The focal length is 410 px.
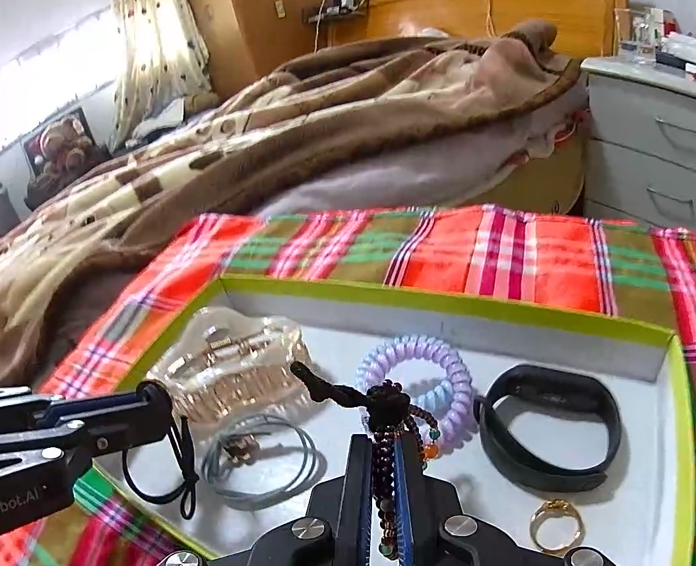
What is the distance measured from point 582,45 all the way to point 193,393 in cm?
120.7

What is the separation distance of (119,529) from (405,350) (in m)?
0.179

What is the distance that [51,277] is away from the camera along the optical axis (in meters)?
0.589

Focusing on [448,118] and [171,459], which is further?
[448,118]

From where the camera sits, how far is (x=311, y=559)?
0.063m

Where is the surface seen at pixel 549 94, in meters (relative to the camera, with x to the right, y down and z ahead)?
(0.342, -0.349, 0.600)

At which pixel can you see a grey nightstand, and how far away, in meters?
[679, 161], 0.532 meters

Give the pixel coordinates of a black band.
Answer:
(553, 431)

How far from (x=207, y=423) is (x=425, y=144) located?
485 mm

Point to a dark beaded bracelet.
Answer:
[392,411]

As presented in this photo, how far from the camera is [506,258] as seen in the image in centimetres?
24.8

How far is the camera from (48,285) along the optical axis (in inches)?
22.71

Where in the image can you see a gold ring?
(557, 524)

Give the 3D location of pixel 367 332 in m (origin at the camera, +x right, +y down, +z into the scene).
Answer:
(0.011, 0.028, 0.231)

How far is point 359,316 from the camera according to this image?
230 millimetres

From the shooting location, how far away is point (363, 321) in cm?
23.0

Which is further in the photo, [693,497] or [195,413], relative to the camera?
[195,413]

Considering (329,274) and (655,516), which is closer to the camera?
(655,516)

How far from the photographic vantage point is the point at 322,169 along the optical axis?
0.529 meters

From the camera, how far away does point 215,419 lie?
0.192 metres

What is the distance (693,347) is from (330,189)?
0.444 meters
